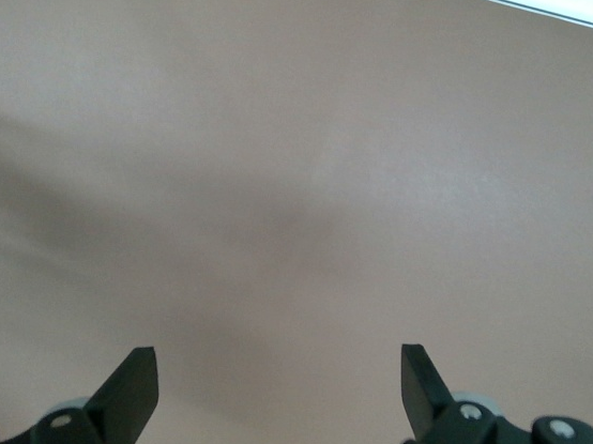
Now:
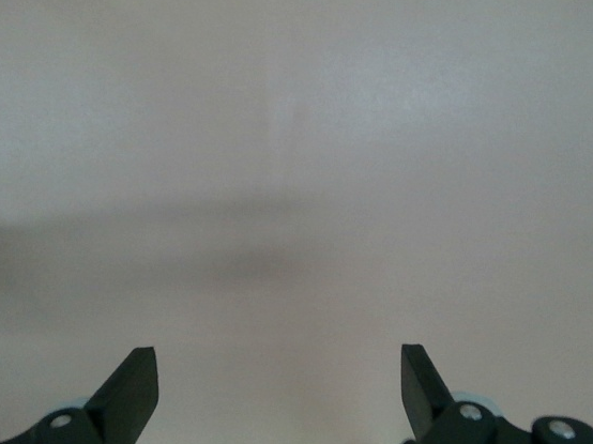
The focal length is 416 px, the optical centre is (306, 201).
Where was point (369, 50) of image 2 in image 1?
[422, 186]
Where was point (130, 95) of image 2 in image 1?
[179, 138]
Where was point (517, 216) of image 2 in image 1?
[511, 407]
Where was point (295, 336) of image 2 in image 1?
[243, 430]
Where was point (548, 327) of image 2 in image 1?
out of view
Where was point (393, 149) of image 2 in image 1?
[409, 289]
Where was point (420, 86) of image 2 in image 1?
[459, 239]
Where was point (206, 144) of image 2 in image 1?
[231, 211]
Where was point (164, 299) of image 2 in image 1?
[132, 339]
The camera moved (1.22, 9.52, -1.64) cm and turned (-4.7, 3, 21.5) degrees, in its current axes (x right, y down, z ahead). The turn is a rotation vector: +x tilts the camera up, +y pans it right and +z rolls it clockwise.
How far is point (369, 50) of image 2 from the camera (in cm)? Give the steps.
Same point in image 1: (422, 186)
Lens distortion: small
Without the rotation = (422, 186) rotated by (4.7, -3, -21.5) degrees = (381, 115)
Parallax in y = 115 - 50 = 65 px
Pixels from centre = 115 - 201 = -86 px
Depth = (focal length * move down - pixels from centre * move ahead) / parallax = (416 * 9.52 - (-86) * (-1.64)) / 65 = (3960.32 - 141.04) / 65 = 3819.28 / 65 = 58.8 cm
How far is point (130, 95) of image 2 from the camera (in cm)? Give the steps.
Same point in image 1: (179, 138)
Lens distortion: small
Without the rotation = (179, 138) rotated by (4.7, -3, -21.5) degrees = (132, 159)
Parallax in y = 159 - 95 = 64 px
Pixels from centre = 159 - 201 = -42 px
Depth = (focal length * move down - pixels from centre * move ahead) / parallax = (416 * 9.52 - (-42) * (-1.64)) / 64 = (3960.32 - 68.88) / 64 = 3891.44 / 64 = 60.8 cm
